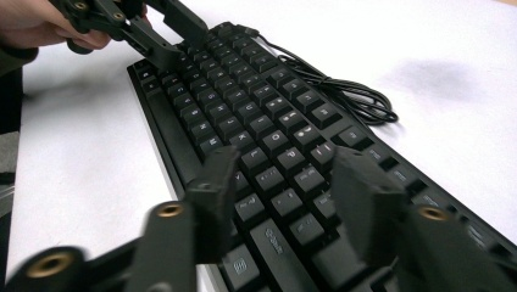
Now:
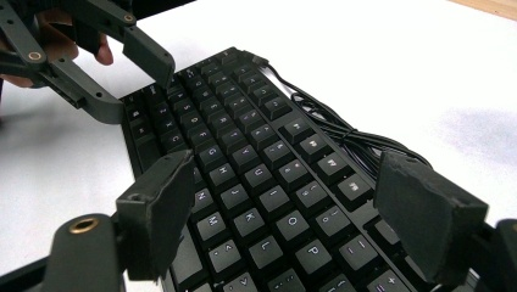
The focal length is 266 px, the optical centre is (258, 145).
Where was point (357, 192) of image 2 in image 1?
[327, 115]
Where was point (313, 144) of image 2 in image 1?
[294, 85]
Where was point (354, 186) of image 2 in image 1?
[324, 112]
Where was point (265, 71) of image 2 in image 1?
[256, 39]
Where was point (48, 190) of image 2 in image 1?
[72, 138]
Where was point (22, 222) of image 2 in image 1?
[53, 161]
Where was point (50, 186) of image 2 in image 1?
[74, 135]
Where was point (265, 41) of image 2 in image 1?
[256, 19]
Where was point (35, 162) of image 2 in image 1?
[59, 119]
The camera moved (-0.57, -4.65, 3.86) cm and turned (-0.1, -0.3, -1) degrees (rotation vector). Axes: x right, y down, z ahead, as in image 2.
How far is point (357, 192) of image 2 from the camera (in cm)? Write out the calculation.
Same point in image 1: (327, 115)
Lens distortion: small
Without the rotation = (327, 115) rotated by (0.1, 0.3, 1) degrees = (329, 116)
Disparity in y = 116 - 192 = -76 px
Pixels from centre = 116 - 145 = -29 px
Depth = (focal length * move down - pixels from centre * move ahead) / disparity = (266 * (-4.65) - (-29) * 3.86) / (-76) = (-1236.9 - (-111.94)) / (-76) = -1124.96 / (-76) = 14.8 cm
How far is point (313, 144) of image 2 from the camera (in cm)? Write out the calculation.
Same point in image 1: (294, 85)
Lens distortion: small
Without the rotation = (294, 85) rotated by (0.1, 0.3, 1) degrees = (296, 85)
Disparity in y = 85 - 144 = -59 px
Pixels from centre = 85 - 145 = -60 px
Depth = (focal length * move down - pixels from centre * move ahead) / disparity = (266 * (-4.65) - (-60) * 3.86) / (-59) = (-1236.9 - (-231.6)) / (-59) = -1005.3 / (-59) = 17.0 cm
